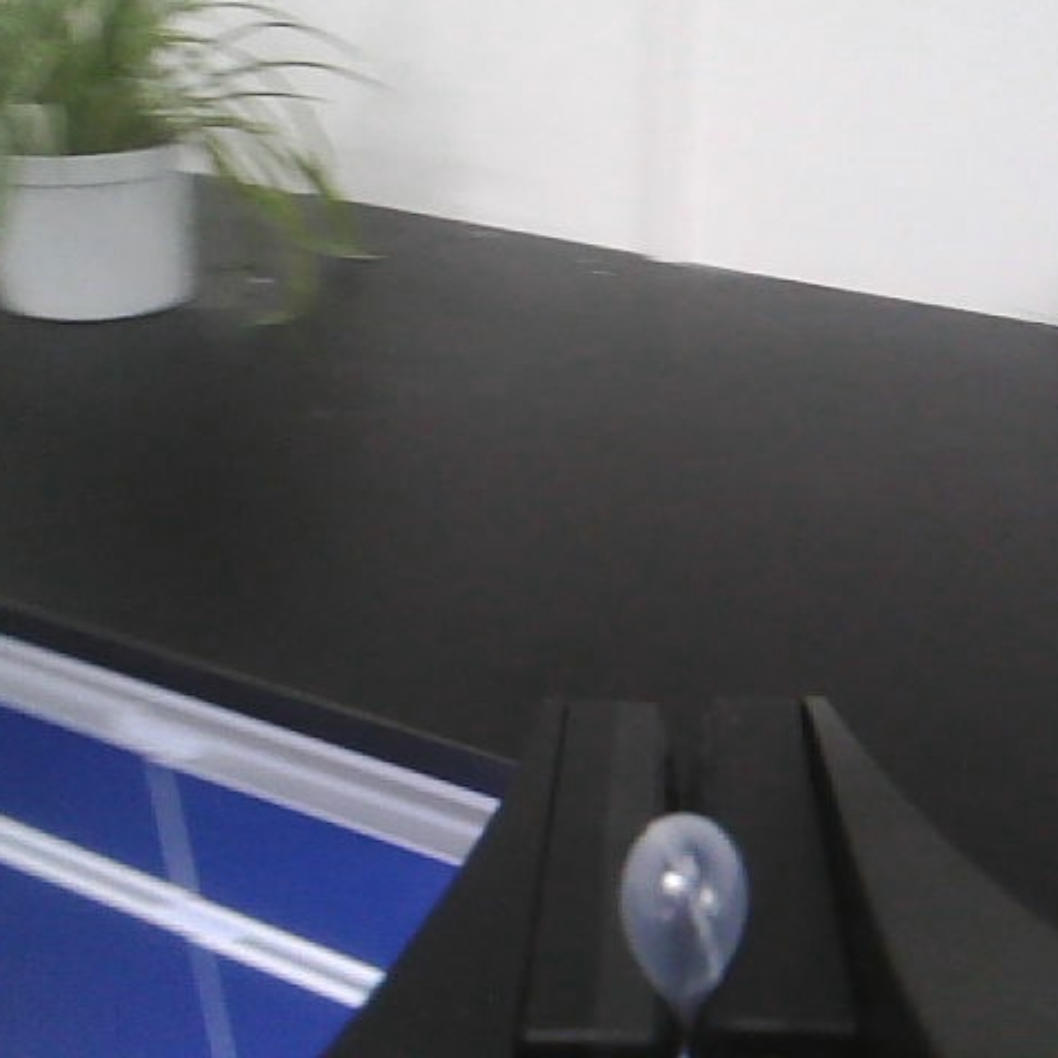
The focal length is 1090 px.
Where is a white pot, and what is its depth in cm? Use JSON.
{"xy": [92, 245], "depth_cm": 81.9}
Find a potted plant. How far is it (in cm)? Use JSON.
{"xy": [101, 90], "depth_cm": 79.6}
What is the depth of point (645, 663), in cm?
52.7
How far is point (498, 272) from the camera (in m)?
1.040
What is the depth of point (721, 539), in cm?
63.5
